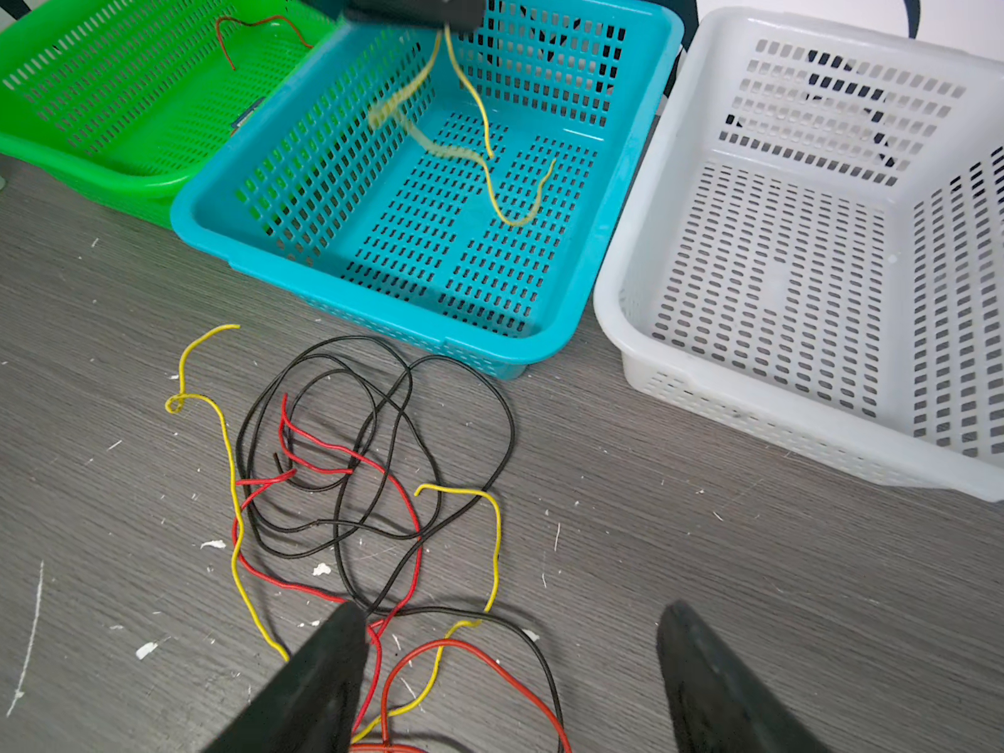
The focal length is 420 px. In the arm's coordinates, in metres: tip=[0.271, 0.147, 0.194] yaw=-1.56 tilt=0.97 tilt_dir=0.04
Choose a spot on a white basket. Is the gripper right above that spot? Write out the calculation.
White basket: pixel (853, 286)
Where the gripper would land: (533, 628)
Offset right in the picture ~ 0.269 m
Offset up in the picture ~ 0.237 m
Picture right, in the arm's axes = (cos(yaw), sin(yaw)) = (cos(-1.56), sin(-1.56)) = (0.011, -1.000)
Picture up, in the arm's axes = (-sin(yaw), cos(yaw)) = (1.000, 0.011)
Move = offset right * picture right + offset up * picture up = 0.269 * (0.011, -1.000) + 0.237 * (1.000, 0.011) = (0.240, -0.266) m
Target = tip + move = (0.271, 0.147) + (0.240, -0.266) = (0.511, -0.119) m
Distance to move = sqrt(0.240**2 + (-0.266)**2) = 0.358 m
Lined up (within 0.02 m)? 0.358 >= 0.02, so no
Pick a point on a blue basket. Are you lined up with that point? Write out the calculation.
Blue basket: pixel (364, 223)
Where the gripper would land: (533, 628)
Offset right in the picture ~ -0.153 m
Offset up in the picture ~ 0.299 m
Picture right, in the arm's axes = (cos(yaw), sin(yaw)) = (cos(-1.56), sin(-1.56)) = (0.011, -1.000)
Picture up, in the arm's axes = (-sin(yaw), cos(yaw)) = (1.000, 0.011)
Move = offset right * picture right + offset up * picture up = -0.153 * (0.011, -1.000) + 0.299 * (1.000, 0.011) = (0.297, 0.156) m
Target = tip + move = (0.271, 0.147) + (0.297, 0.156) = (0.568, 0.303) m
Distance to move = sqrt(0.297**2 + 0.156**2) = 0.335 m
Lined up (within 0.02 m)? 0.335 >= 0.02, so no
